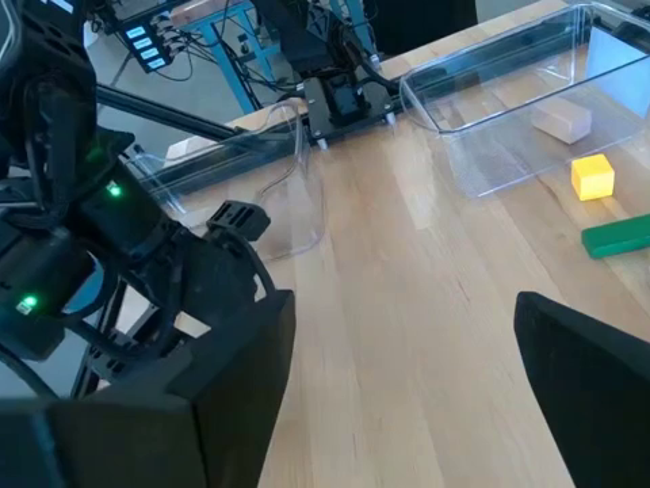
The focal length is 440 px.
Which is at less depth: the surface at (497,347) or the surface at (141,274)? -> surface at (141,274)
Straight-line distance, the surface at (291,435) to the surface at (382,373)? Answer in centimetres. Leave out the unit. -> 8.8
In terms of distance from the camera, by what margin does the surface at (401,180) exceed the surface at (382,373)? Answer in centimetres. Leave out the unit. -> 16.4
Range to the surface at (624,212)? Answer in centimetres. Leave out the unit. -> 38.0
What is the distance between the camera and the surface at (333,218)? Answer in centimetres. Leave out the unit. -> 52.4
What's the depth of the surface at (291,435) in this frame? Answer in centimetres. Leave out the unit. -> 35.5
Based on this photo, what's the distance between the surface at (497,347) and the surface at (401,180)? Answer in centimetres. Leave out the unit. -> 25.0
